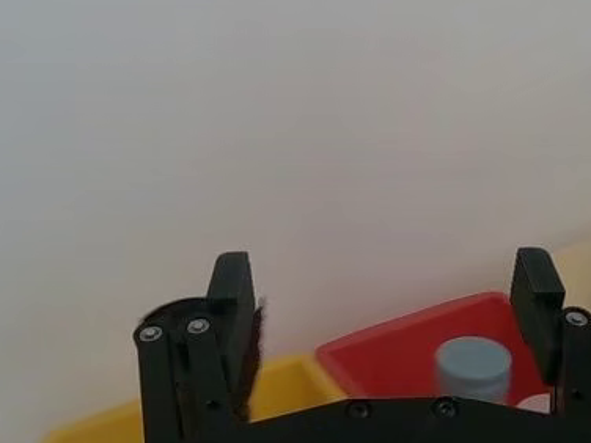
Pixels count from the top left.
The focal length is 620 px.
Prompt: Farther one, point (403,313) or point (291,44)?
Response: point (403,313)

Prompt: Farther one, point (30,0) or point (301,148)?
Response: point (301,148)

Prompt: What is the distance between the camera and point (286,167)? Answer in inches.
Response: 19.2

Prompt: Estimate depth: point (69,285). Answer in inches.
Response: 17.8

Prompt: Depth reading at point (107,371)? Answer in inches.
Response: 18.9

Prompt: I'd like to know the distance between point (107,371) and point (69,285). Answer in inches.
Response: 2.9

